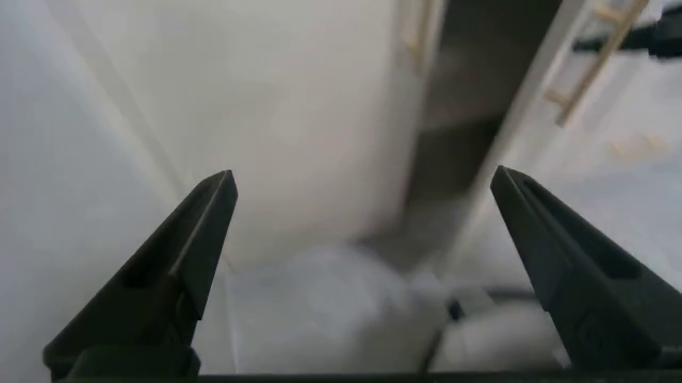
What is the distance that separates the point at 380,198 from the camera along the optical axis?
73.1cm

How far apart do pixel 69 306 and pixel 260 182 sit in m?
0.33

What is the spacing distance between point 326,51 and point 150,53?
20.5cm

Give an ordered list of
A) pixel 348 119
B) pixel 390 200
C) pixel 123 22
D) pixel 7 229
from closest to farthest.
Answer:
pixel 7 229 < pixel 123 22 < pixel 348 119 < pixel 390 200

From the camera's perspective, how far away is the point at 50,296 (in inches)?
10.95

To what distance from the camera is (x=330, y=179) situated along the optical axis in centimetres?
63.6

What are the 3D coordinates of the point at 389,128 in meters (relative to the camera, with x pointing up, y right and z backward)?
(0.115, 0.081, -0.583)

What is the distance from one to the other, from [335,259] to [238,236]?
1.025 feet

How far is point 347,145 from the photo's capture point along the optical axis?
58.5cm

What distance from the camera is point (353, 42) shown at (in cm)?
44.5

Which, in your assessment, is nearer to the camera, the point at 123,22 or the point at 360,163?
the point at 123,22

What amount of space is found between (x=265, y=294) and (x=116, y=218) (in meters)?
0.54

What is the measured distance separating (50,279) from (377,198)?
1.805ft

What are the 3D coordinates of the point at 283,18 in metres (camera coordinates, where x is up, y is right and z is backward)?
(0.206, -0.066, -0.398)

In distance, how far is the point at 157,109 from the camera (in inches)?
17.17

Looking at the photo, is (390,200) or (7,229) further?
(390,200)

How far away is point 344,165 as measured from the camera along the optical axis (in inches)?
24.37

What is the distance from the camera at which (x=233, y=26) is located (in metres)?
0.39

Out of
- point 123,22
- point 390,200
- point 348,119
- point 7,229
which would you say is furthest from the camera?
point 390,200

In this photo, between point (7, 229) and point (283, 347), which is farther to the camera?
point (283, 347)

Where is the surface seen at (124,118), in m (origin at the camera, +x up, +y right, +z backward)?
(0.098, -0.273, -0.432)

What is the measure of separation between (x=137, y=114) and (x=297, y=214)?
1.102ft

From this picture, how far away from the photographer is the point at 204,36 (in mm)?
387
